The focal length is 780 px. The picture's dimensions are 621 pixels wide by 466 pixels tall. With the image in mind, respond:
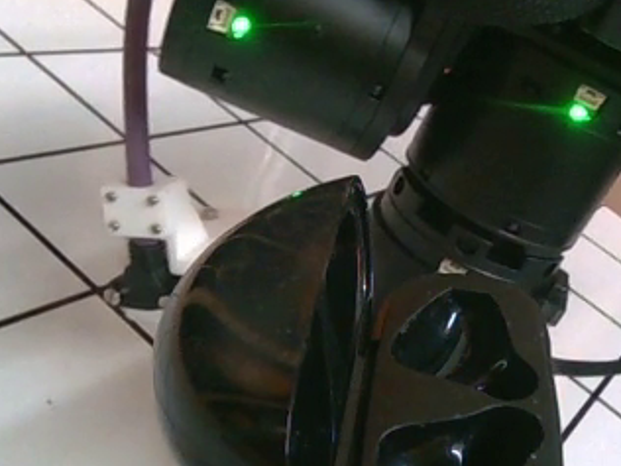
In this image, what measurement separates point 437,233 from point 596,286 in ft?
1.300

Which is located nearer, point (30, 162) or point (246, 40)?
point (246, 40)

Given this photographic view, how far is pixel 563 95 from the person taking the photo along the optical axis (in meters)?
0.185

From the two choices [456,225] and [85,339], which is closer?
[456,225]

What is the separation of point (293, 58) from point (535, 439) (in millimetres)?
130

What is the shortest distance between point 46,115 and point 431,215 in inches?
12.78

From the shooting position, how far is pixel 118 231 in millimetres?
241

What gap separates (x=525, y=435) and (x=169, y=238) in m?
0.179

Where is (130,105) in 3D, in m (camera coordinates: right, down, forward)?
(-0.051, -0.037, 0.237)

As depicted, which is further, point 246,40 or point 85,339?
point 85,339

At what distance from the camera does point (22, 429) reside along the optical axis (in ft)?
0.968

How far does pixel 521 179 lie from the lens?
19.5 cm

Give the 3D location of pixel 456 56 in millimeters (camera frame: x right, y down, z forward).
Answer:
(39, -47, 203)

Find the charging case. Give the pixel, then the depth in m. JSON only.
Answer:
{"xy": [449, 449], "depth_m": 0.076}

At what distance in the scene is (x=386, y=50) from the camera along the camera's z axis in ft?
0.600

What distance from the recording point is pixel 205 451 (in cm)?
7.2

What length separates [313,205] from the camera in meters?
0.092

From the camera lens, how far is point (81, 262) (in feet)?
1.248
